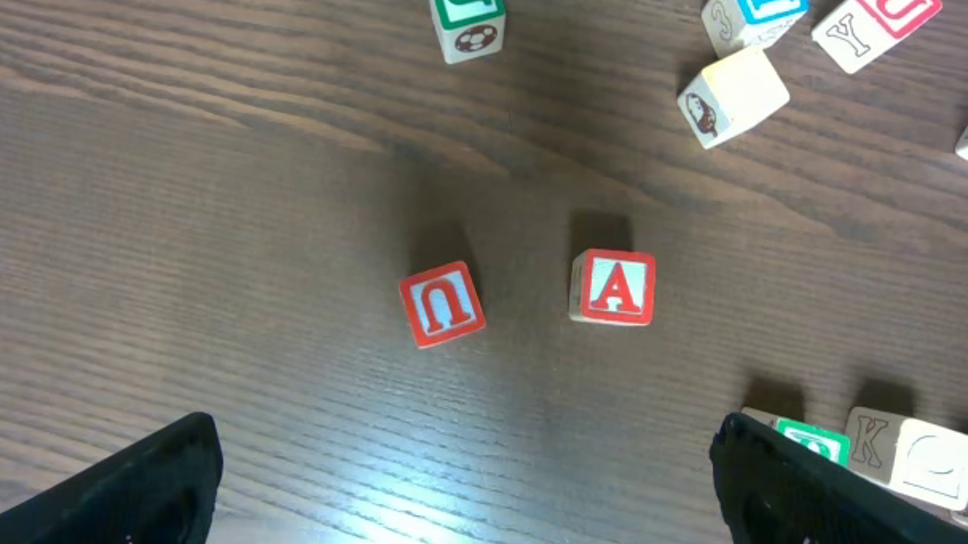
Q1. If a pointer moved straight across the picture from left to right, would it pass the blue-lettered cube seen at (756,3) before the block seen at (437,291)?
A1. no

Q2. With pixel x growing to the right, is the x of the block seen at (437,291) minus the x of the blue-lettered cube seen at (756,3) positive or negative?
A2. negative

